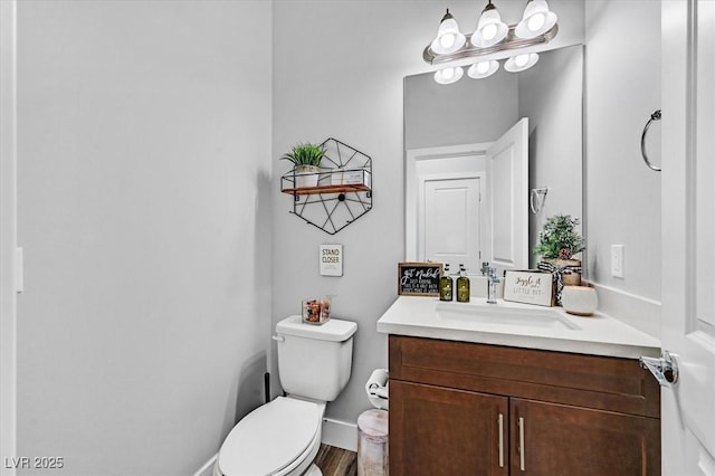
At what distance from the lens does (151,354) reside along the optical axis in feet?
4.20

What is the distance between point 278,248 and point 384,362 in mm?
926

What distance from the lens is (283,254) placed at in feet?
6.67

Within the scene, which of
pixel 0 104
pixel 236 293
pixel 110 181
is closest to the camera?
pixel 0 104

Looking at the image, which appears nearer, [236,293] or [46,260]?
[46,260]

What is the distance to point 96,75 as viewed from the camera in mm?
1107

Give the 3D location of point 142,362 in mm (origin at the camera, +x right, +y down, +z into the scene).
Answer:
(-821, 475, 1246)

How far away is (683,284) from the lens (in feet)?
2.00

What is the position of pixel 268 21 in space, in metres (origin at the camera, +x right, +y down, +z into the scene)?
(-0.55, -1.34, 2.03)

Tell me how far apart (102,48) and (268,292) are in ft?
4.53

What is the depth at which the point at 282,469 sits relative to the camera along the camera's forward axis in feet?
3.85

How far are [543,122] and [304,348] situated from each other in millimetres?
1589

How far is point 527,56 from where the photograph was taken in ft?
4.99

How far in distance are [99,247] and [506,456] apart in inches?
58.9

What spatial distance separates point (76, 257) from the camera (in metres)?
1.05

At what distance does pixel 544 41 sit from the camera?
1.49 metres

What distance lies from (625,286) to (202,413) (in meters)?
1.82

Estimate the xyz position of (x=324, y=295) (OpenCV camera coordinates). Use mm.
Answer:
(-195, 340, 1930)

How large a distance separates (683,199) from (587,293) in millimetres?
743

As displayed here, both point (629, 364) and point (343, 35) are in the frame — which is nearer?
point (629, 364)

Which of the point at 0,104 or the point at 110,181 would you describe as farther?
the point at 110,181

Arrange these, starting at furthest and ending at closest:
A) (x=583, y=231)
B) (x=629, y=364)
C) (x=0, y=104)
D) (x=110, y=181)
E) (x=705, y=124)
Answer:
(x=583, y=231)
(x=110, y=181)
(x=629, y=364)
(x=705, y=124)
(x=0, y=104)

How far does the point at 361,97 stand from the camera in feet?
6.02
